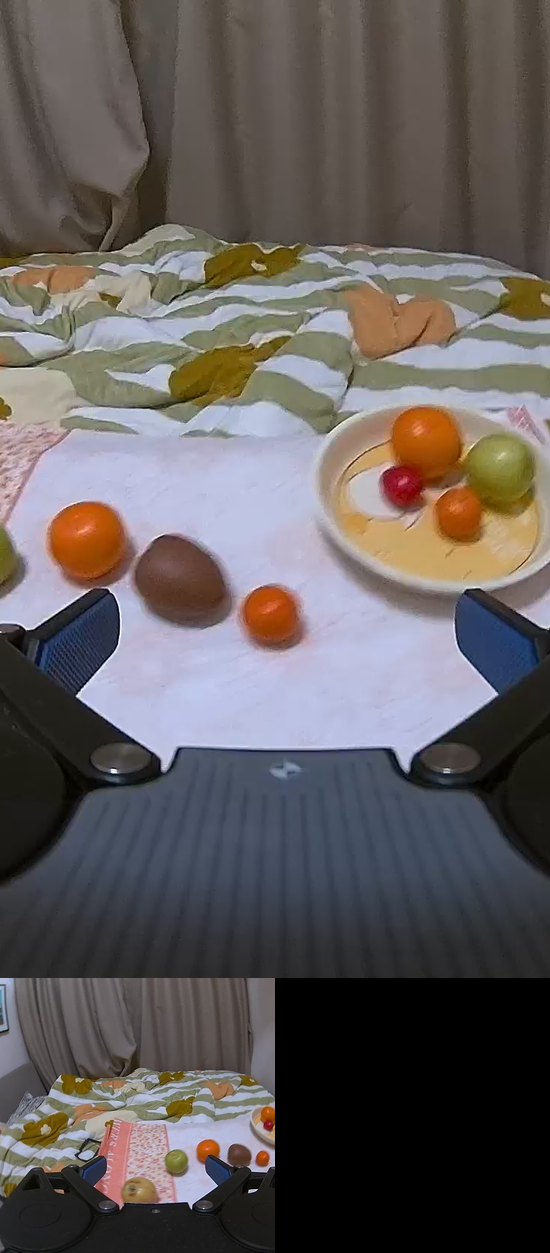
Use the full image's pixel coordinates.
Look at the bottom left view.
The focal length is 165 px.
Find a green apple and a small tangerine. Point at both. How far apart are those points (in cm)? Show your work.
Green apple: pixel (176, 1160), depth ≈ 34.3 cm
Small tangerine: pixel (262, 1157), depth ≈ 32.9 cm
Difference across the image ≈ 21.2 cm
Depth difference = 34.3 - 32.9 = 1.4 cm
Total distance = √(difference across the image² + depth difference²) = √(21.2² + 1.4²) = 21.2 cm
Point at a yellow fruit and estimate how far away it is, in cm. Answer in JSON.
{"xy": [139, 1189], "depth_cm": 27.4}
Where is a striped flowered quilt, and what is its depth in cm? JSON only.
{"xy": [133, 1098], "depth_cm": 102.0}
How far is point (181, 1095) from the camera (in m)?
1.027
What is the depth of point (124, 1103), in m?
1.012
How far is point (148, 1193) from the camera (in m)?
0.274
